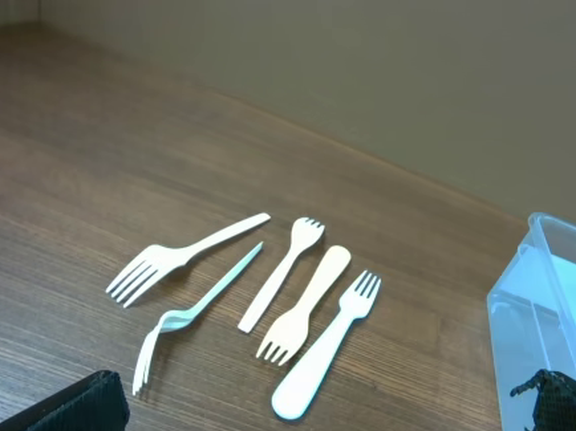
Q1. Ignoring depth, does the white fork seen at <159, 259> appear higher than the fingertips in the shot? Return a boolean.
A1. true

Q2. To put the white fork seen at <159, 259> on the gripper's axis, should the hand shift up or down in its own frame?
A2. down

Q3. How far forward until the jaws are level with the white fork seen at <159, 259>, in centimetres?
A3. approximately 20.5 centimetres

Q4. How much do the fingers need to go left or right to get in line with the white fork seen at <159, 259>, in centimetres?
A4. 12.6 centimetres left

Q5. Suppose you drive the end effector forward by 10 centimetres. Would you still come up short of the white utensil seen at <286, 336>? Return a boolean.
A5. true

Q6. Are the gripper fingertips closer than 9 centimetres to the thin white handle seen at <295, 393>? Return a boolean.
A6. false

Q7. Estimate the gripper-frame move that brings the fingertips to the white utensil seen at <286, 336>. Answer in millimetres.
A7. 33 millimetres left, 126 millimetres down and 177 millimetres forward

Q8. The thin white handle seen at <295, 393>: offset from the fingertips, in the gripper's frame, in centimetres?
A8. 2.4 centimetres left, 13.8 centimetres down and 13.4 centimetres forward

